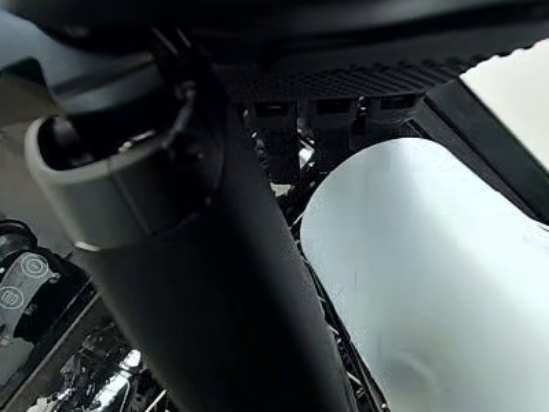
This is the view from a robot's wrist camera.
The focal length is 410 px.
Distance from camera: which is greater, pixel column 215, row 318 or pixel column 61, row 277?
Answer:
Pixel column 61, row 277 is the more distant one.
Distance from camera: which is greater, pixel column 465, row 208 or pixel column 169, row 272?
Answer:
Pixel column 465, row 208 is the more distant one.
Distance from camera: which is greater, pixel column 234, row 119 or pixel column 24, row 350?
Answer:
Pixel column 24, row 350 is the more distant one.
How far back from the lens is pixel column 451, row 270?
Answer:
Its depth is about 0.105 m.
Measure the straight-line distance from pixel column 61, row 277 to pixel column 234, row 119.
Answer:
roughly 0.221 m
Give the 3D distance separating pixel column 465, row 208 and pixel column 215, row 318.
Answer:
About 0.083 m, straight-line.
